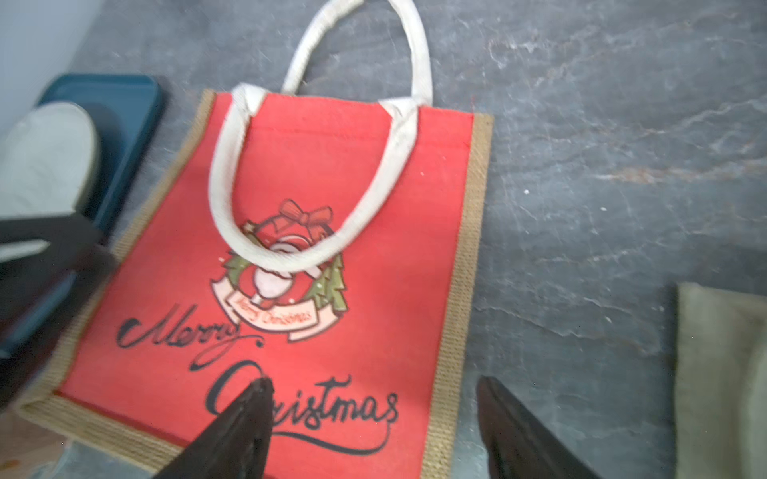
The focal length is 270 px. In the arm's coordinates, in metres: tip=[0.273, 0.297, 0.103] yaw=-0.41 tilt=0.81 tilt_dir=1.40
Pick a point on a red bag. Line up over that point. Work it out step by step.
Red bag: at (307, 308)
Where the gripper would land: (405, 368)
Error right in the picture ≈ -0.065 m
Error up in the picture ≈ 0.033 m
Picture right, in the arm's axes = (cos(yaw), sin(yaw)) = (cos(-0.41), sin(-0.41)) = (0.917, -0.399)
Picture up, in the arm's axes = (-sin(yaw), cos(yaw)) = (0.399, 0.917)
Move = error right × picture right + error up × picture up = -0.065 × (0.917, -0.399) + 0.033 × (0.399, 0.917) = (-0.046, 0.056) m
New position = tip + move = (0.273, 0.297) + (-0.046, 0.056) = (0.227, 0.353) m
Distance to move = √((-0.046)² + 0.056²) = 0.072 m
Lined up before the move (within 0.02 m)? 0.072 ≥ 0.02, so no
